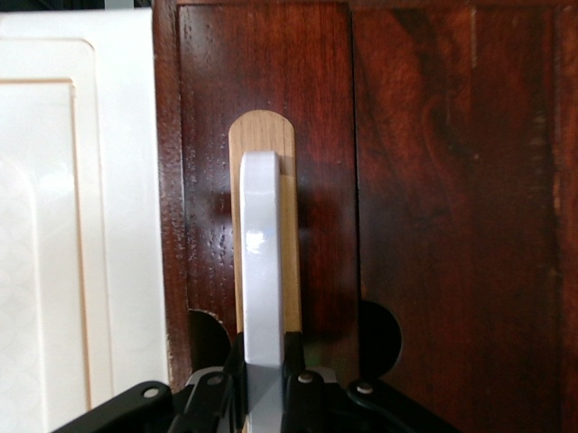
Operator: i need the depth for the handle seen at (263, 262)
1. 5 inches
2. 14 inches
3. 9 inches
Robot: 1
Operator: what depth is the pale wood strip seen at (291, 225) at
1. 57 inches
2. 13 inches
3. 27 inches
4. 6 inches
Robot: 4
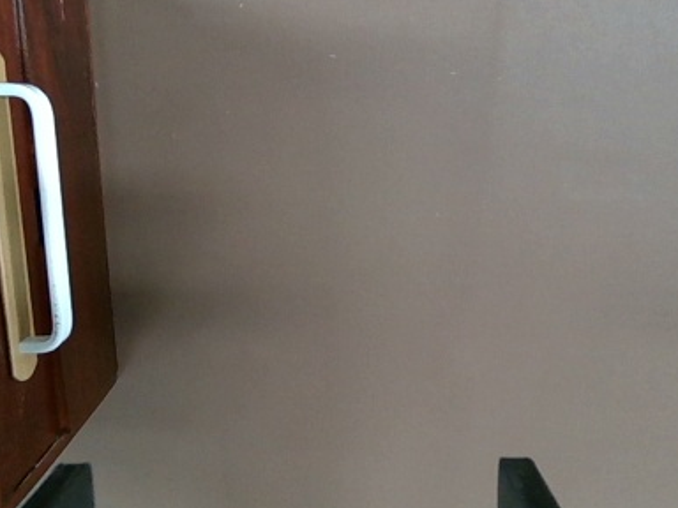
Operator: i need the depth for the white U-shaped handle seen at (52, 210)
1. 16 inches
2. 8 inches
Robot: 1
Operator: what depth is the point at (209, 459) at
1. 145 inches
2. 25 inches
3. 81 inches
4. 45 inches
Robot: 2
